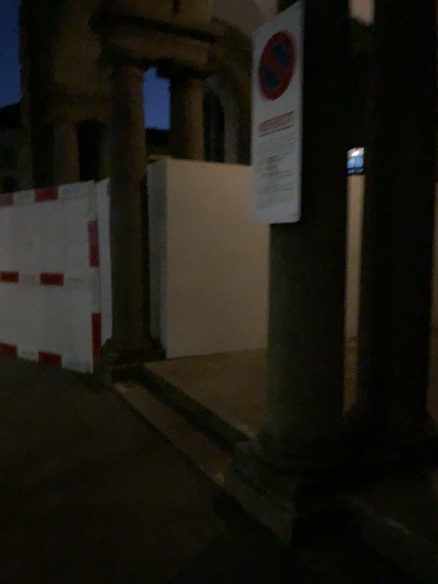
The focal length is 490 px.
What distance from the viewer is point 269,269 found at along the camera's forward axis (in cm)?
255

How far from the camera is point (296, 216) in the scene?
2381 mm

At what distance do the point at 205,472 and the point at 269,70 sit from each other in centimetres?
237

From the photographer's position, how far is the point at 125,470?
313cm

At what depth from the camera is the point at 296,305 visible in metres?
2.44

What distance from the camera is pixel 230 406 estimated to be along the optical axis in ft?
12.4

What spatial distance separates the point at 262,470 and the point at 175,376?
222 centimetres

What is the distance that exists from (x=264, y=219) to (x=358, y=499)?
1481 mm

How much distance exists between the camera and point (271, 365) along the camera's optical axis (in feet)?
8.45

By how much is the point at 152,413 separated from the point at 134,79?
331cm

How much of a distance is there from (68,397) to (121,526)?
7.42ft

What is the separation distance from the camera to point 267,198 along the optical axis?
247cm

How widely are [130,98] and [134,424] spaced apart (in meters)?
3.19

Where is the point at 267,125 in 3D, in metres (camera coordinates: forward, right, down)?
(2.48, 0.25, -0.82)

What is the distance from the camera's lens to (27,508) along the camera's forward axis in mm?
2705

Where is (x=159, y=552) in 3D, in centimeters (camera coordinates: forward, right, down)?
(231, -28, 126)

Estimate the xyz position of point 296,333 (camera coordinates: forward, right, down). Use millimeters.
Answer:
(2455, 396, 240)

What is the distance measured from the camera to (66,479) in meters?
3.04
